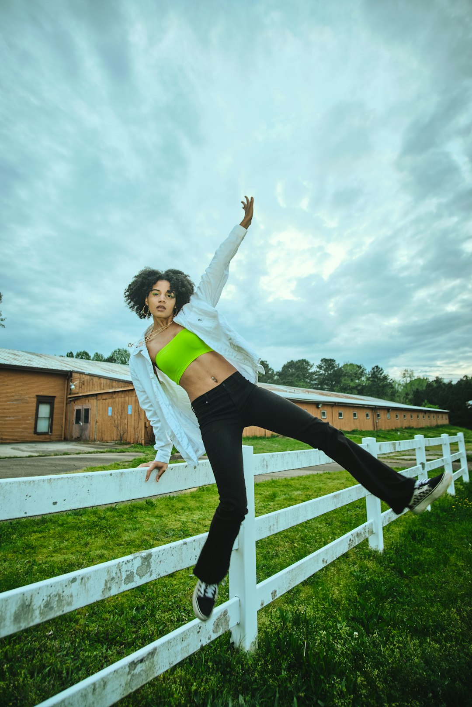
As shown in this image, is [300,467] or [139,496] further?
[300,467]

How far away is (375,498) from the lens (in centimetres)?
422

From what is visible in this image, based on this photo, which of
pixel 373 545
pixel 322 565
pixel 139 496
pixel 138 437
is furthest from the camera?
pixel 138 437

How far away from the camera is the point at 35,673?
6.45ft

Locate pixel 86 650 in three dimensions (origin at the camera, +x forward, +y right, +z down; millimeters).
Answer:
(2191, -902, 1800)

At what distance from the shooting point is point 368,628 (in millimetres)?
2531

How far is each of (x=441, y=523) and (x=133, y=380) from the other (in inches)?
199

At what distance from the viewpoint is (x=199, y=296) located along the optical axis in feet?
8.71

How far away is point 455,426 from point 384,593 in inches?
2258

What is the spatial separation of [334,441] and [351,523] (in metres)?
3.70

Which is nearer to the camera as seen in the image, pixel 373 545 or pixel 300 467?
pixel 300 467

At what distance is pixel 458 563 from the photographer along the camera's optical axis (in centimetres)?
375

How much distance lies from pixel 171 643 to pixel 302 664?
0.83 metres

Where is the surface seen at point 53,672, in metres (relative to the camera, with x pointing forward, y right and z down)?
(2.00, -1.00, 1.76)

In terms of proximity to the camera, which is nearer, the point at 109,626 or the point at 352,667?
the point at 352,667

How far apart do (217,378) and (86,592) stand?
1.23 m

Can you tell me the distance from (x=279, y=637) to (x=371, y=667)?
0.55 meters

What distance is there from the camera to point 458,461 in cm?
1420

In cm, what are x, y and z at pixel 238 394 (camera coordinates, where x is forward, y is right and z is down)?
(217, 1, 25)

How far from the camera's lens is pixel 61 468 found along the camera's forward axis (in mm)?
8750

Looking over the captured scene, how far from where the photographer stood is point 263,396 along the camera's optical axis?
2234 millimetres

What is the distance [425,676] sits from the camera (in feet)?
6.49

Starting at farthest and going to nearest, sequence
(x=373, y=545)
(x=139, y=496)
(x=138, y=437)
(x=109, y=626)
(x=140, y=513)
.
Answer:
(x=138, y=437), (x=140, y=513), (x=373, y=545), (x=109, y=626), (x=139, y=496)
